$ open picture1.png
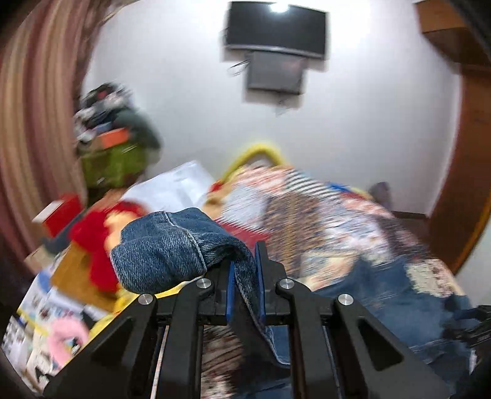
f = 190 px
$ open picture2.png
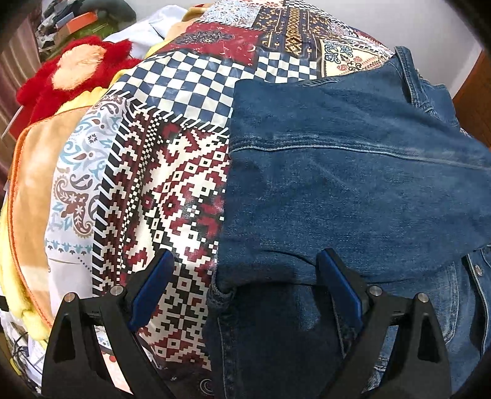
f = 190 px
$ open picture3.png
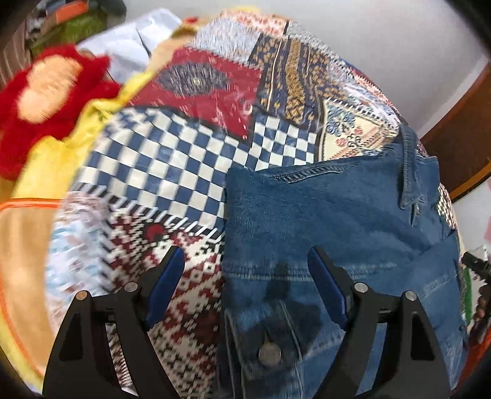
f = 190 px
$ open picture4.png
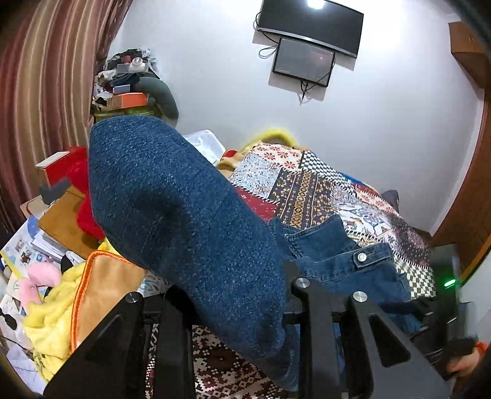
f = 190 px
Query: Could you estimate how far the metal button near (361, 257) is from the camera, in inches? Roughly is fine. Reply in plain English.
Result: Depth: 11 in.
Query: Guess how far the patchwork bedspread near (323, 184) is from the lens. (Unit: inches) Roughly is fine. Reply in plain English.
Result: Looks like 23 in.
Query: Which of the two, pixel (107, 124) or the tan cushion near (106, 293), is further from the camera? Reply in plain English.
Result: The tan cushion near (106, 293) is the more distant one.
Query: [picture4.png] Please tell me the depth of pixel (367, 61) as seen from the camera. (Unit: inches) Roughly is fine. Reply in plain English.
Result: Its depth is about 36 in.
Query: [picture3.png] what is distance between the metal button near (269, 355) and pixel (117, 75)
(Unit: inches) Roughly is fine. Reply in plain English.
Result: About 22 in, straight-line.
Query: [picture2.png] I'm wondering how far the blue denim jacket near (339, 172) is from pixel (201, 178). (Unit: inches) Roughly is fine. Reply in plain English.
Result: They're about 4 in apart.
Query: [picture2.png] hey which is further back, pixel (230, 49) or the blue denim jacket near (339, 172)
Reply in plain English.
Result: Pixel (230, 49), it's more distant.
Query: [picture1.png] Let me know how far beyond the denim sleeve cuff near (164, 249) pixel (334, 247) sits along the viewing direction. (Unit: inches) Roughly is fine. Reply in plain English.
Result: It's 13 in deeper.
